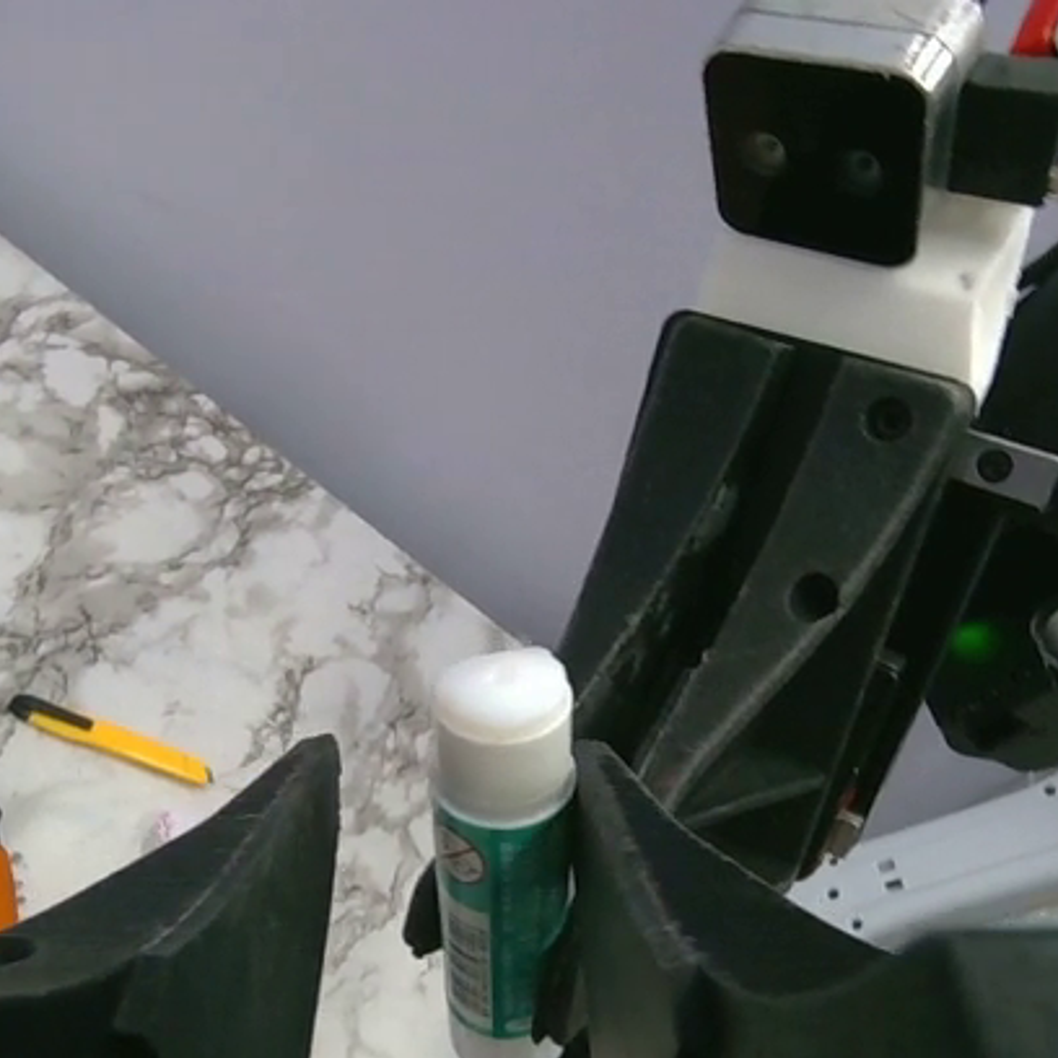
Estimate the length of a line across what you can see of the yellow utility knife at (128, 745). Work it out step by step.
True size ≈ 10.4 cm
Endpoints: (12, 704), (210, 774)
Size in the image = √((210 - 12)² + (774 - 704)²) = 210 px
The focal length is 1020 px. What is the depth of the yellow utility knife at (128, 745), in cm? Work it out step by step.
Depth = focal length × true size / size in the image = 1020 × 10.4 / 210 = 50.5 cm
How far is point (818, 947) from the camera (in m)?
0.075
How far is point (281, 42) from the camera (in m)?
0.615
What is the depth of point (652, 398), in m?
0.190
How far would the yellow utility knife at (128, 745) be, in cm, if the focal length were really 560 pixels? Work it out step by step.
Depth = focal length × true size / size in the image = 560 × 10.4 / 210 = 27.7 cm
